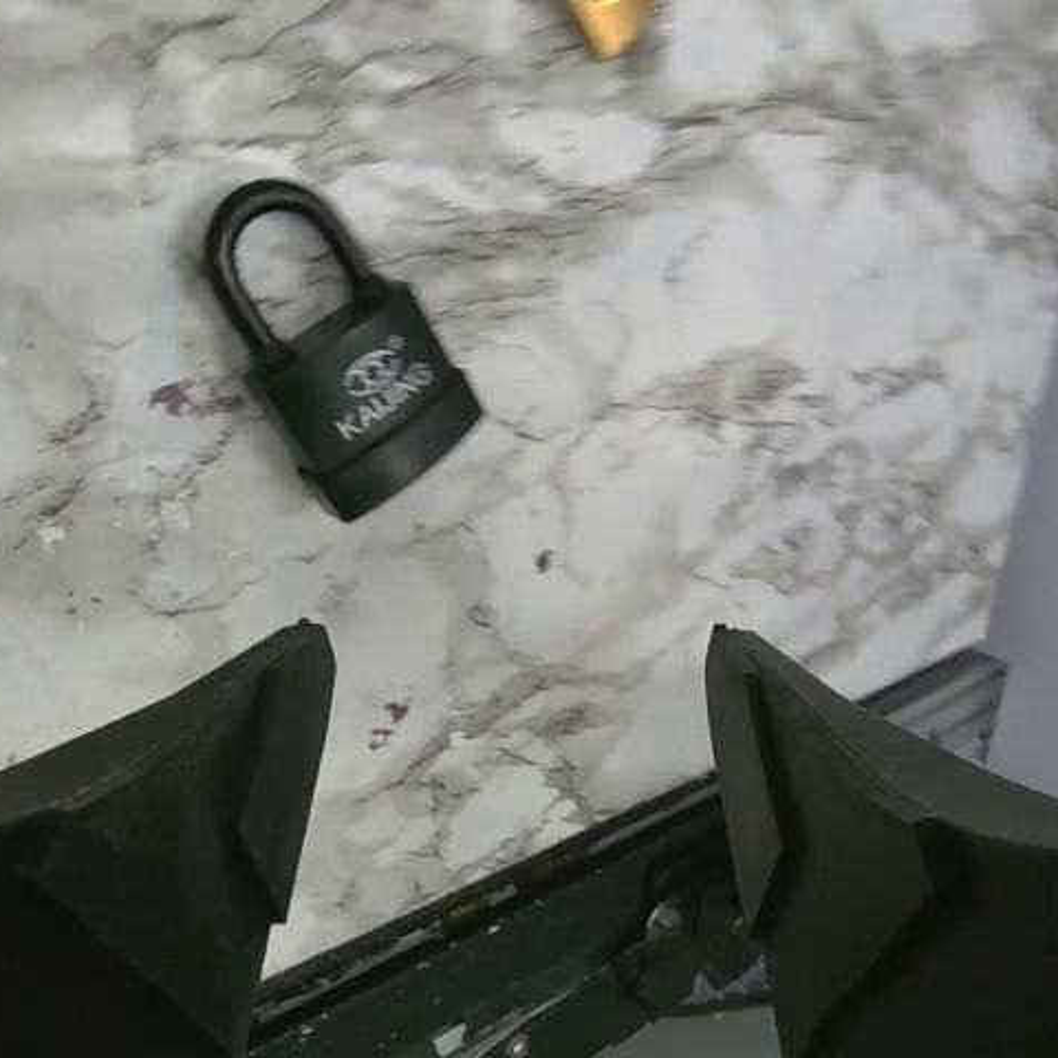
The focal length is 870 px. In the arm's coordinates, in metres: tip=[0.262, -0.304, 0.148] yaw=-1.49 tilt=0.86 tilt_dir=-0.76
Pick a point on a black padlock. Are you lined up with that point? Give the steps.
Black padlock: at (364, 395)
Spot straight below the gripper: (222, 484)
Offset right in the image ≈ 0.033 m
Offset up in the image ≈ 0.025 m
Image right, in the arm's axes = (cos(yaw), sin(yaw)) = (cos(-1.49), sin(-1.49)) = (0.081, -0.997)
Image up, in the arm's axes = (-sin(yaw), cos(yaw)) = (0.997, 0.081)
Move = offset right × image right + offset up × image up = 0.033 × (0.081, -0.997) + 0.025 × (0.997, 0.081) = (0.028, -0.031) m
New position = tip + move = (0.262, -0.304) + (0.028, -0.031) = (0.290, -0.335) m
Length of the move = √(0.028² + (-0.031)²) = 0.042 m
Lined up (within 0.02 m)? 0.042 ≥ 0.02, so no
